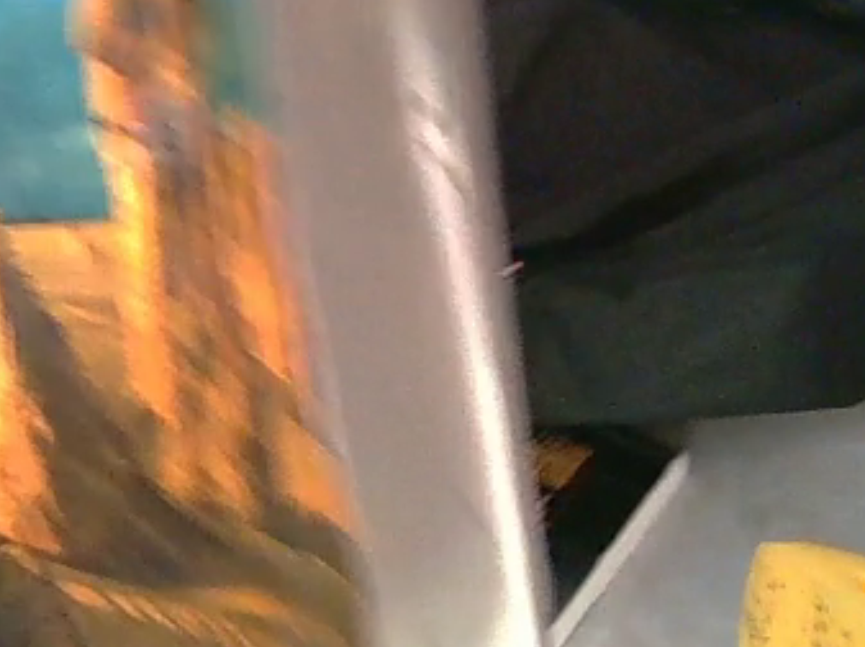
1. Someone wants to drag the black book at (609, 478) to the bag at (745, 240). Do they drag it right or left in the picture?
right
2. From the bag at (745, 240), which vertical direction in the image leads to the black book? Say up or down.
down
